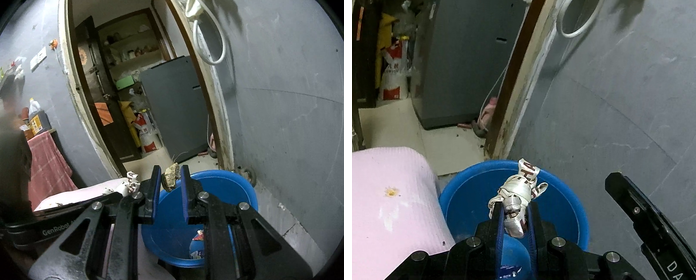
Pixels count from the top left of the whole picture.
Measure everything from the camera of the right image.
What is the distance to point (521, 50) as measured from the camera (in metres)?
0.709

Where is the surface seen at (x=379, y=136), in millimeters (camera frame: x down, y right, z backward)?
(-46, -852, -820)

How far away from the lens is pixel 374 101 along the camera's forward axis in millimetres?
995

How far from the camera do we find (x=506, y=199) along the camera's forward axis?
0.115m

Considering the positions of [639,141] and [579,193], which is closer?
[639,141]

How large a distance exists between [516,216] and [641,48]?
0.644 meters

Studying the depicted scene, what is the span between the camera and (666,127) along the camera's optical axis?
0.432 m

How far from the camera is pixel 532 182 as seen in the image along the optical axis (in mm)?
139

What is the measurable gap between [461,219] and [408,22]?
1.458m

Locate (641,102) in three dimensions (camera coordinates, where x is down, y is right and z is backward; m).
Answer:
(-0.133, 0.384, -0.491)

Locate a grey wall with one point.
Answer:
(645, 95)

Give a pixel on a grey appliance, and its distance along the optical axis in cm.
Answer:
(466, 50), 83.8 cm

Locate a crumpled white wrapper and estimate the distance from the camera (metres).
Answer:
(519,195), 0.119 metres

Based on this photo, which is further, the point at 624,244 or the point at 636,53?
the point at 624,244

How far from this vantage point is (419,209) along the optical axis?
0.148 m

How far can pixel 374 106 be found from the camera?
100.6 cm

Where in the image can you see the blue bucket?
[466, 186]

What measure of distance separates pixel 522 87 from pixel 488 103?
1.361 feet

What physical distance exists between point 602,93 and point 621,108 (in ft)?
0.301

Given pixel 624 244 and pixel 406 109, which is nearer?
pixel 624 244

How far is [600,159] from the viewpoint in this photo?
2.082ft
